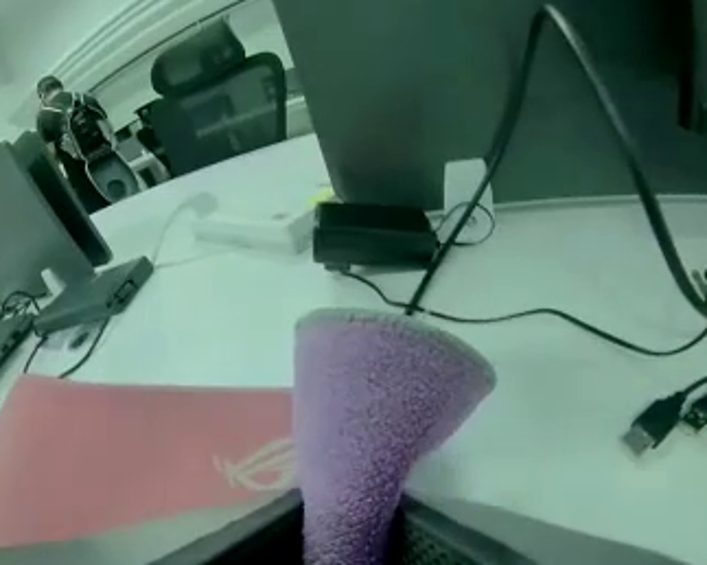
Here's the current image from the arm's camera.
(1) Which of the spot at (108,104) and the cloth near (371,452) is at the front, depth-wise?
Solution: I'd say the cloth near (371,452).
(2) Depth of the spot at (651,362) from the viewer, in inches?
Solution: About 5.4 in from the camera.
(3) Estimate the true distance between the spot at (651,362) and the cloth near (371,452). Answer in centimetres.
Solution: About 16.6 cm apart.
